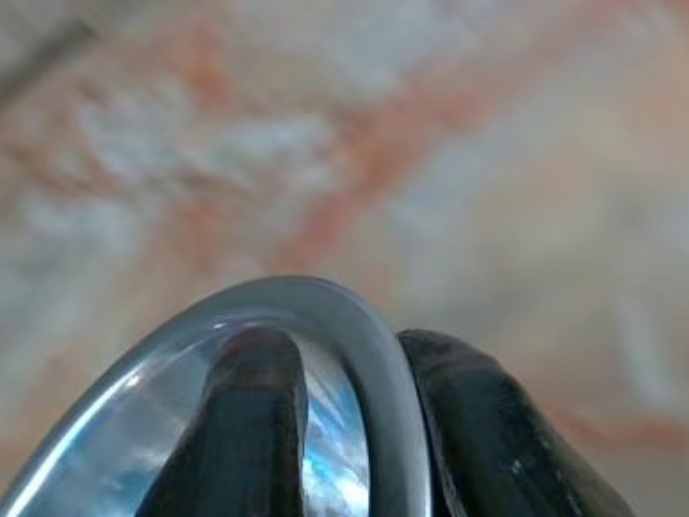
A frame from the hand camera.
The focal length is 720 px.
Between the spot at <278, 332> and the spot at <385, 84>, the one that lies farther from the camera is the spot at <385, 84>.
The depth of the spot at <456, 100> is 27.6 cm.
The 3D distance between the spot at <385, 84> and the spot at <125, 482> comes to 21.3 cm.
A string stretched from the spot at <438, 211> to the spot at <456, 100> would measure 5.8 cm.
The spot at <410, 396> appears at a camera distance of 8.2 cm.
The scene depth at the spot at <438, 211> is 23.8 cm.
In camera coordinates, the spot at <125, 482> has a depth of 15.2 cm.
From the viewpoint of this photo, the spot at <262, 34> is 44.3 cm away.
